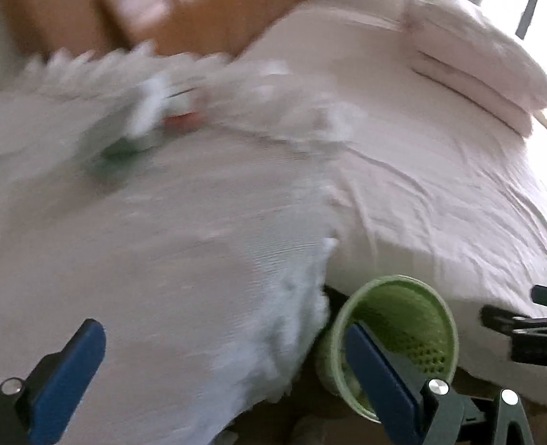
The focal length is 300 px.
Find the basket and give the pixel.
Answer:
(403, 317)

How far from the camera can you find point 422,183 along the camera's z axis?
0.675 metres

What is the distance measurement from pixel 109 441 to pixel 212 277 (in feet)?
0.435

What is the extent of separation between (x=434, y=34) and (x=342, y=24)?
1.487 ft

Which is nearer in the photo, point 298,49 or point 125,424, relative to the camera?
point 125,424

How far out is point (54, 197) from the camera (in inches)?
8.38

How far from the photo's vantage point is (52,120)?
26.8 cm

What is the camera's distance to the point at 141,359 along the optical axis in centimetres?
15.8

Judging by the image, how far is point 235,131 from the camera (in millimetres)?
253

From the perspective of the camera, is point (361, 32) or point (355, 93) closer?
point (355, 93)

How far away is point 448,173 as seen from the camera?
2.330 ft

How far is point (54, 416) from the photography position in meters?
0.052

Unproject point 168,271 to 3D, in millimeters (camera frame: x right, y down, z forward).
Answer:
(-70, 33, 188)

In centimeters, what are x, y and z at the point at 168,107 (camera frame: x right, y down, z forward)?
(-8.4, -9.8, 22.4)

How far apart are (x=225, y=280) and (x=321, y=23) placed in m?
1.305

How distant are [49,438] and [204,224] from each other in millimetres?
171

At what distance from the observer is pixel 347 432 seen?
0.792m

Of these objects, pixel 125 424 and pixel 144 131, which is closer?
pixel 125 424

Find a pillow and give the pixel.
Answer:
(480, 62)
